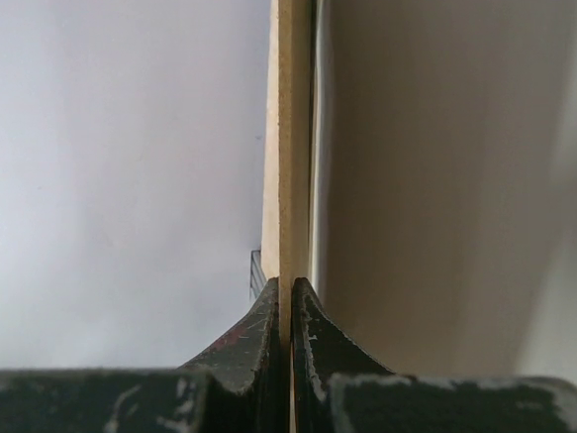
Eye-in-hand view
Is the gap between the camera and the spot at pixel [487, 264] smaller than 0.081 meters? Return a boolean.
False

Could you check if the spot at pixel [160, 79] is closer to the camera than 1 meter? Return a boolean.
True

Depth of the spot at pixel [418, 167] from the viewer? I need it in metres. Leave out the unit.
0.239

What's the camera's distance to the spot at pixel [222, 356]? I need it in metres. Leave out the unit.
0.081

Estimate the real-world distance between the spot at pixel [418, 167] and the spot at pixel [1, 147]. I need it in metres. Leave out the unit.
0.599

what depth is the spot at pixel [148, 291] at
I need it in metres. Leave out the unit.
0.755

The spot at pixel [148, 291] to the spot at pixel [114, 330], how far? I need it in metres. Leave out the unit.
0.100

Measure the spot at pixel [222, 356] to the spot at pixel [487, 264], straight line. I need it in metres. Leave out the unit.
0.160

